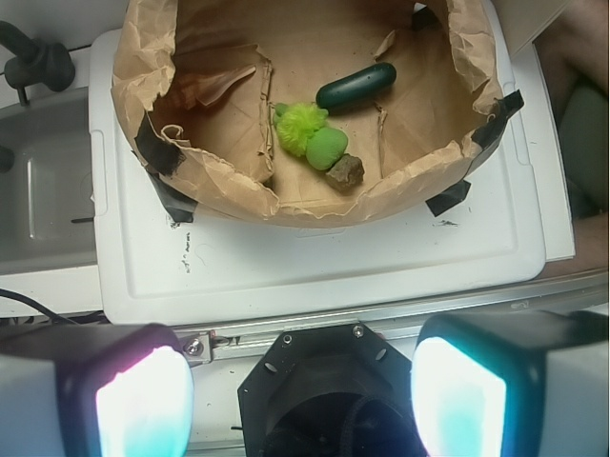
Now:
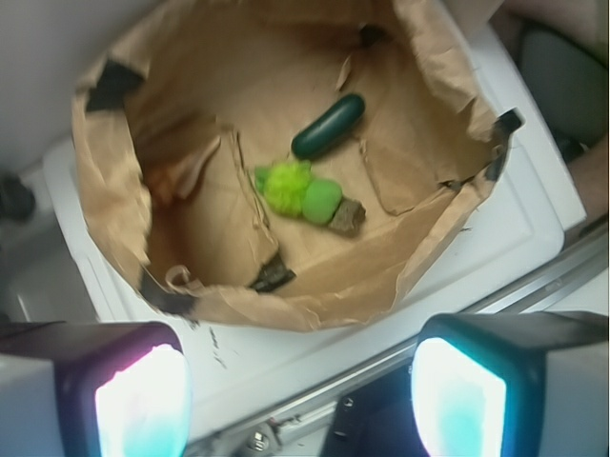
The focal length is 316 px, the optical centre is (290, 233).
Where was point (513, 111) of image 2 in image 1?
[517, 92]
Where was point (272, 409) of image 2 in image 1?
[216, 324]
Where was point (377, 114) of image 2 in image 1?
[405, 94]
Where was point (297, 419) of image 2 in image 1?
[237, 341]
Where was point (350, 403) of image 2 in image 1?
[289, 340]
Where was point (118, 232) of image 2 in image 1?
[136, 88]
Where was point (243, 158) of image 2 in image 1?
[270, 93]
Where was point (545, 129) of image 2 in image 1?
[558, 161]
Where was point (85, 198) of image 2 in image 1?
[119, 58]
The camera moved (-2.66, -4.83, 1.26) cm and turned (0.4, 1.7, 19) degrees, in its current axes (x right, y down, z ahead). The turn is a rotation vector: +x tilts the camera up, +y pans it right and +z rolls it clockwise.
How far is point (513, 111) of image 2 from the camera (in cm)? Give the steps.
Match in image 1: (517, 92)
Lens distortion: too large to triangulate
Depth ≈ 15.2 cm
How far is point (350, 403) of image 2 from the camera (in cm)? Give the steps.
Match in image 1: (289, 340)
Lens distortion: small
Without the rotation = (289, 340) rotated by (-0.4, -1.7, -19) degrees = (315, 338)
Parallax in y = 338 - 403 = -65 px
Pixels from centre = 338 - 233 = 105 px
Depth = (focal length * move down - pixels from centre * move ahead) / parallax = (316 * (-4.83) - 105 * 1.26) / (-65) = (-1526.28 - 132.3) / (-65) = -1658.58 / (-65) = 25.5 cm
